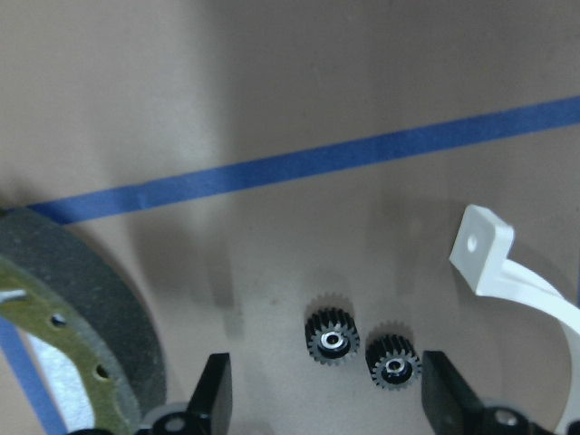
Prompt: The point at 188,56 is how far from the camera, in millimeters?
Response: 138 mm

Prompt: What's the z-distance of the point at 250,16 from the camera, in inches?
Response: 5.3 in

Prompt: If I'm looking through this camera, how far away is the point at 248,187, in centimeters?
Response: 15.5 cm

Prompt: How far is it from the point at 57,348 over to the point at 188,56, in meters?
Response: 0.116 m

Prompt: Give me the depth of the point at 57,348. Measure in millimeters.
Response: 155 mm

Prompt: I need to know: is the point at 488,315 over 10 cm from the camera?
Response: yes

